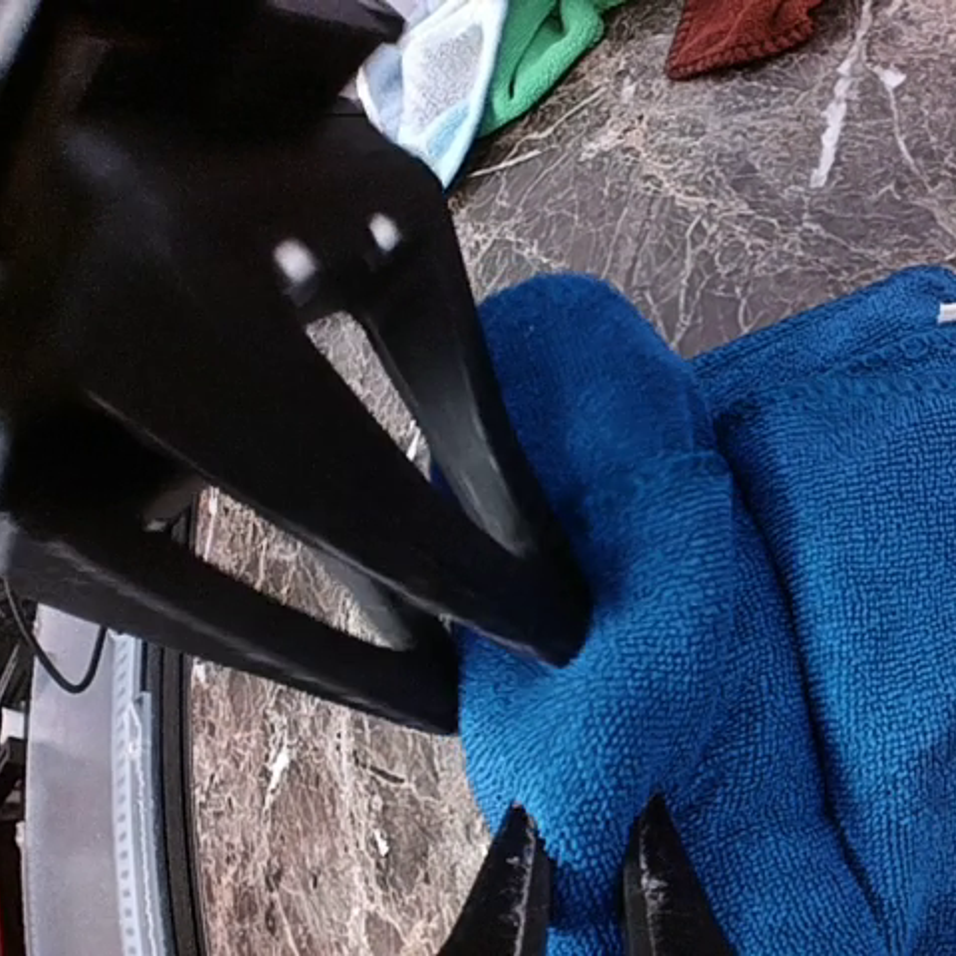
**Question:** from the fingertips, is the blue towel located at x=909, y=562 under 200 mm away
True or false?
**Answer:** true

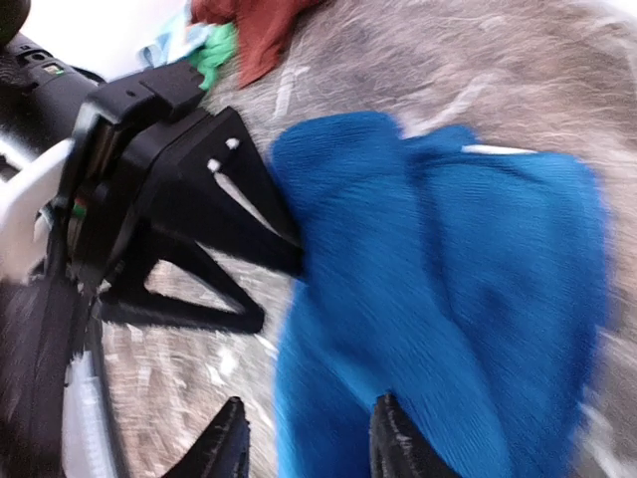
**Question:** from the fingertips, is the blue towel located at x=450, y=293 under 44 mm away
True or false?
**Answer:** false

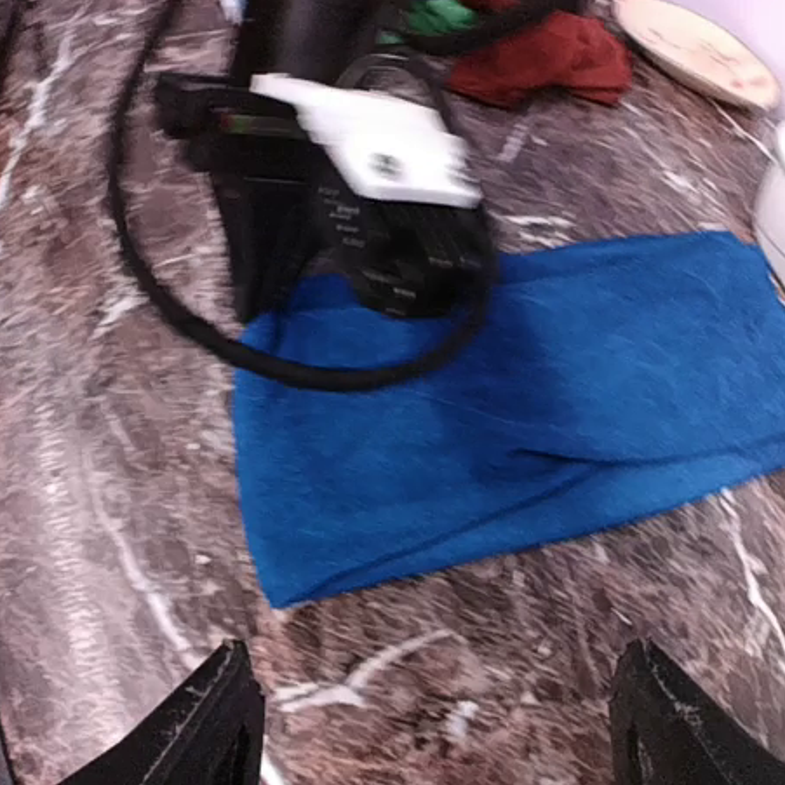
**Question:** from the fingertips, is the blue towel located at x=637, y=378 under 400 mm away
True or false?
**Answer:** true

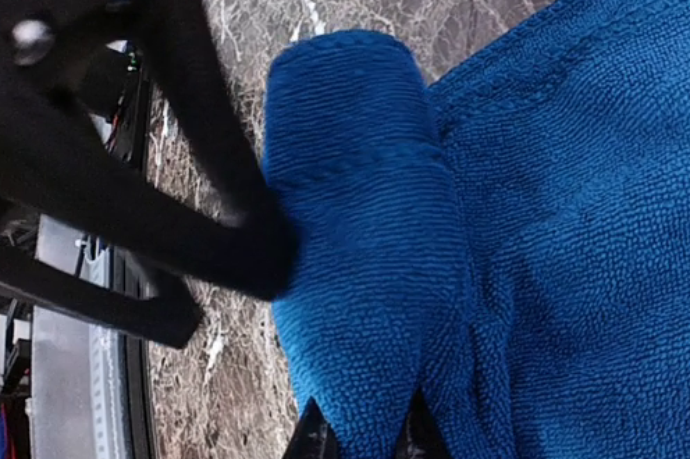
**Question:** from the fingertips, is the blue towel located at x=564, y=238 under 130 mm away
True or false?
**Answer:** true

